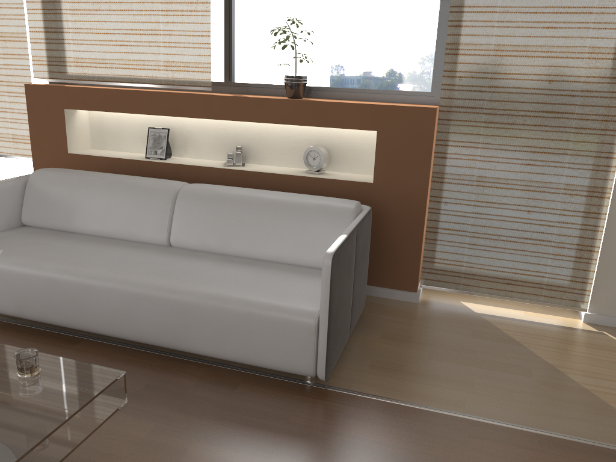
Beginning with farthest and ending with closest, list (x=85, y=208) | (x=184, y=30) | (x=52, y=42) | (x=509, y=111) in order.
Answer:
(x=52, y=42)
(x=184, y=30)
(x=85, y=208)
(x=509, y=111)

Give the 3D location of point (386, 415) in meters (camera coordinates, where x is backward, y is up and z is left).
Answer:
(-2.23, -0.77, -0.33)

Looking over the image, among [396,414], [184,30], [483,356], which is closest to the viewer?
[396,414]

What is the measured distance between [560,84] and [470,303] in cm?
139

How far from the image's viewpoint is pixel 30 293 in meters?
2.71

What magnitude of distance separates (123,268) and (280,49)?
1.82 m

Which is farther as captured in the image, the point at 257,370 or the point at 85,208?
the point at 85,208

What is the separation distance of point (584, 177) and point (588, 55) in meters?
0.66

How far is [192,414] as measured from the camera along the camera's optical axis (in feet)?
7.17

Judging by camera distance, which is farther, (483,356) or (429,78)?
(429,78)

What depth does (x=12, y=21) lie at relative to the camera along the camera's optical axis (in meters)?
3.82

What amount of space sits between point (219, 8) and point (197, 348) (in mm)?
2348

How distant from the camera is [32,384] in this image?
1827mm

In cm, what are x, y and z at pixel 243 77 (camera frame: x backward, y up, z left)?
(-369, 106, 45)

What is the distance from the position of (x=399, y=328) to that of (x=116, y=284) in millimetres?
1536

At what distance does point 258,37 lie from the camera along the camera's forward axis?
11.8 feet

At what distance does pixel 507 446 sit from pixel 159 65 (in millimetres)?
3023

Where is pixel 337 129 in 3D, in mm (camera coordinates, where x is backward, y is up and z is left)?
(-3494, 668, -191)

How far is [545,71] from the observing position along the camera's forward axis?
2900mm

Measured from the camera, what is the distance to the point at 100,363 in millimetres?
2536

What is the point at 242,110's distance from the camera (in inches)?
133

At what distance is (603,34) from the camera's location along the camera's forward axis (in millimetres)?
2777

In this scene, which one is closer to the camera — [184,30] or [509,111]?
[509,111]
